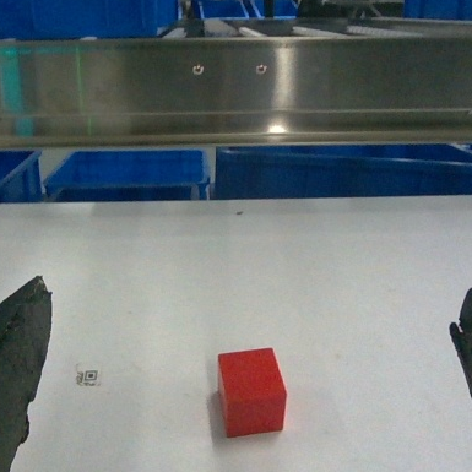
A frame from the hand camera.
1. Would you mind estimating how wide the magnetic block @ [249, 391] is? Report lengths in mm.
Best guess: 37 millimetres.
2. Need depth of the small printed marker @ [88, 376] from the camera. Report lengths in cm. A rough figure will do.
Looks like 34 centimetres.
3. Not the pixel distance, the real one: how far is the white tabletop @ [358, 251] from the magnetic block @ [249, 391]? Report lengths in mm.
It's about 222 millimetres.
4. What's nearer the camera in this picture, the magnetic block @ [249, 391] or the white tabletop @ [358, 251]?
Closer: the magnetic block
